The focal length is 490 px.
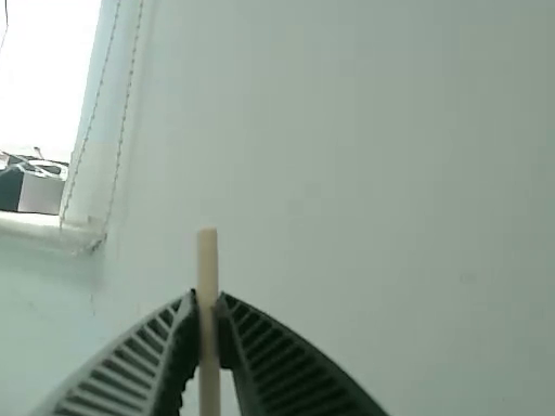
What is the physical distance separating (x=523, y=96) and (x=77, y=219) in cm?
40.5

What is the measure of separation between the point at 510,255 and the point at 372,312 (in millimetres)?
118

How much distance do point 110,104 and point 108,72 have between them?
30 millimetres

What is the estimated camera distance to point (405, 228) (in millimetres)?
423

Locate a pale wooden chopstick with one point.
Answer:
(206, 264)

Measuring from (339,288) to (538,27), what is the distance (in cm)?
27.0

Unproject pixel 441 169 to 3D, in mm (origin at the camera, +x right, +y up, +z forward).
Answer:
(137, 32, 425)

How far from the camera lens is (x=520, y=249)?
1.351 feet

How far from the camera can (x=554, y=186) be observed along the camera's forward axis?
0.416 metres

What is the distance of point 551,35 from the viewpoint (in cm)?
42.3

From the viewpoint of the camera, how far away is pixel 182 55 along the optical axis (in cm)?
44.4

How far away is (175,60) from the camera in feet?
1.459

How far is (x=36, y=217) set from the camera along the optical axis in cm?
47.7

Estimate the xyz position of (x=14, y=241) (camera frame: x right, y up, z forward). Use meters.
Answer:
(-0.259, -0.033, 0.472)

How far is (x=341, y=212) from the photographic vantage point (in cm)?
43.0
